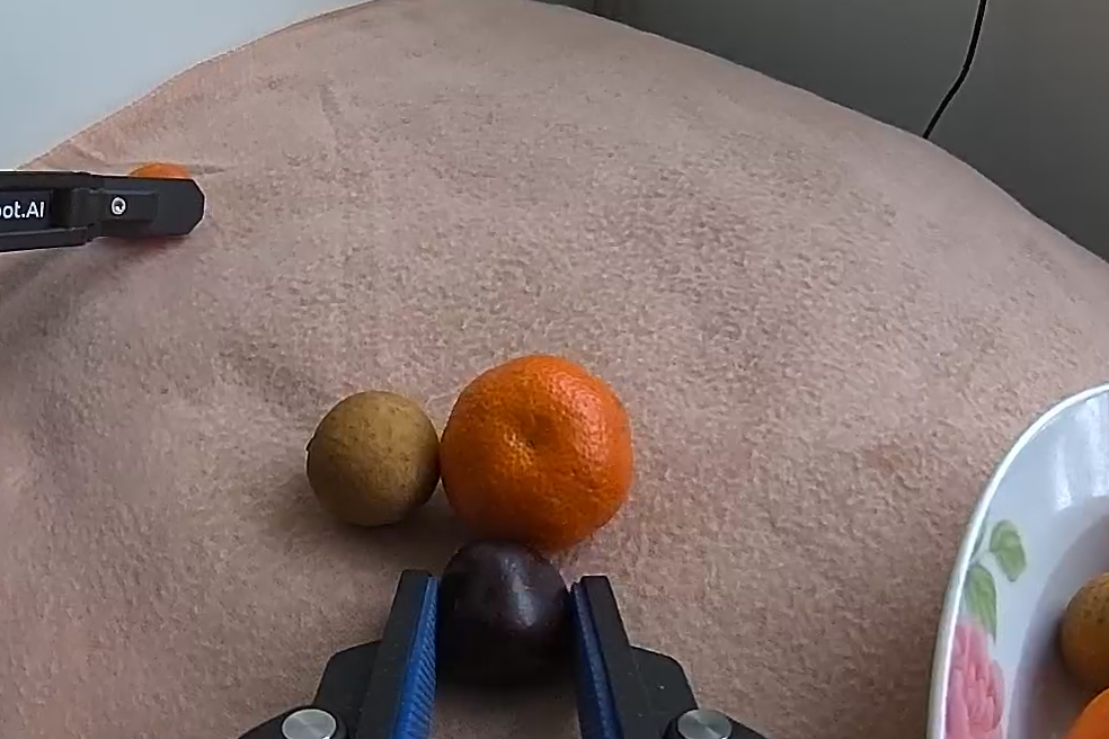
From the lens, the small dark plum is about 4.4 inches away.
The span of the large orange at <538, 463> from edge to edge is 1.4 inches.
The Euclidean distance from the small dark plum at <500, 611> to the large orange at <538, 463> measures 1.0 inches.
